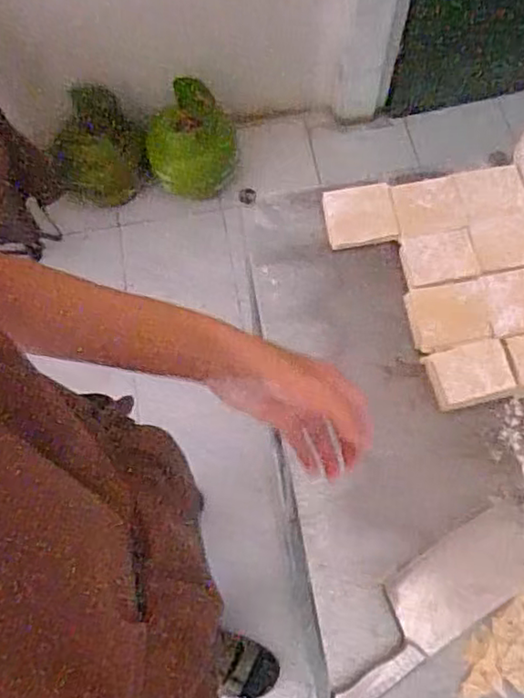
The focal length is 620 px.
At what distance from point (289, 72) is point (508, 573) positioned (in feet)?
5.052

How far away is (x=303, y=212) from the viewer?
85.4cm

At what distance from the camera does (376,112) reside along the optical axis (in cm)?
183.8

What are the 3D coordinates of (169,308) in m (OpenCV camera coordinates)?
(-0.071, -0.031, 0.475)

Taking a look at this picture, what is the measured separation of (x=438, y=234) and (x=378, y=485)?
0.335 meters

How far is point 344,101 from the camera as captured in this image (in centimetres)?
183.0

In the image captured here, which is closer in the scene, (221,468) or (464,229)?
(464,229)

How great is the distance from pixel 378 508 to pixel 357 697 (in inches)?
7.66

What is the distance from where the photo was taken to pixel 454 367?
29.53 inches

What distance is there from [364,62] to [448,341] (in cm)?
122.2

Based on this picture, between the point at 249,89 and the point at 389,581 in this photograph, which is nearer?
the point at 389,581

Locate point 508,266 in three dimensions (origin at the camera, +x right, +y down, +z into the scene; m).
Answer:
(0.316, -0.106, 0.795)

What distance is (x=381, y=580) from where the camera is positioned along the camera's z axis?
694 mm

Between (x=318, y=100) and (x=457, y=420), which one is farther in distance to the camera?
(x=318, y=100)

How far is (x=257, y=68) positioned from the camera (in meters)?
1.815

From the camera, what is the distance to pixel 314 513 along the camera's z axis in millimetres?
729

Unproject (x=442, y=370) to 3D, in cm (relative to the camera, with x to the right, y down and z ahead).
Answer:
(21.9, 2.6, 75.6)

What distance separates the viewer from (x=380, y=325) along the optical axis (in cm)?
80.2

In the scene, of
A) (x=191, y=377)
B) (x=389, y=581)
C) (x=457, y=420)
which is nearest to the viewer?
(x=191, y=377)

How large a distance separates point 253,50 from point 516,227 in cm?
121.9

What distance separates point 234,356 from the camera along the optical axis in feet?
1.547

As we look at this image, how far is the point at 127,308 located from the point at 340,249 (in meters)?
0.434

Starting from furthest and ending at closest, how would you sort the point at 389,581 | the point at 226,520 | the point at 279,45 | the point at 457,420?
the point at 279,45, the point at 226,520, the point at 457,420, the point at 389,581
